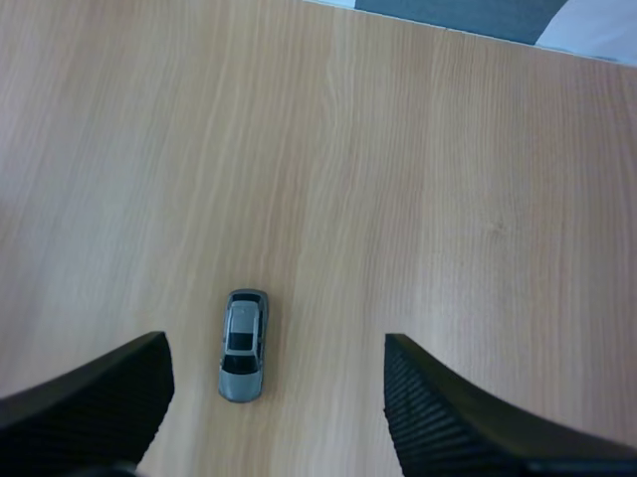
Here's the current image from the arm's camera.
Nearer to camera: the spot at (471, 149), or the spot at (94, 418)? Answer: spot at (94, 418)
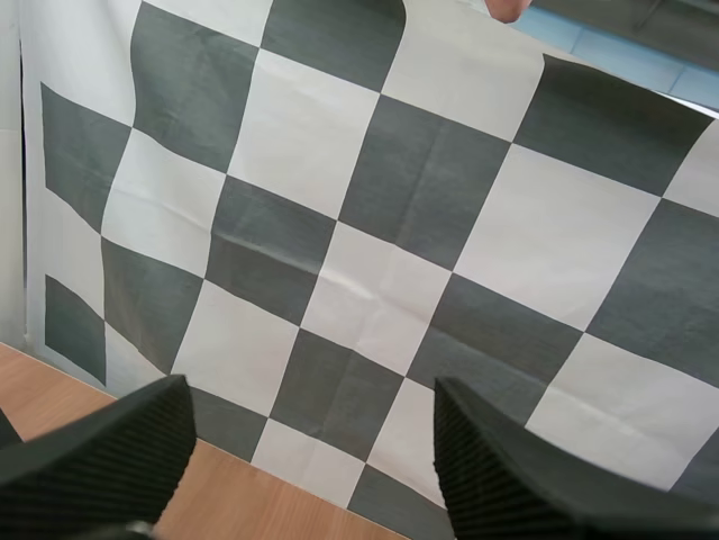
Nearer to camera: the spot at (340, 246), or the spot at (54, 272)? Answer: spot at (340, 246)
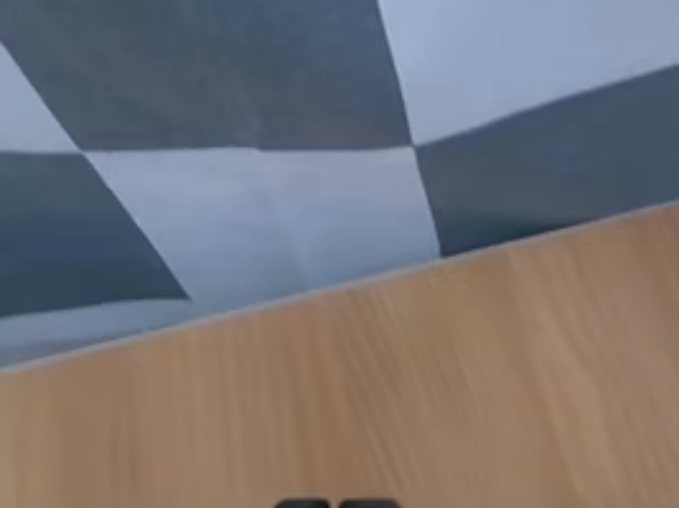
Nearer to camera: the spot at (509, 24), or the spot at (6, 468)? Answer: spot at (509, 24)
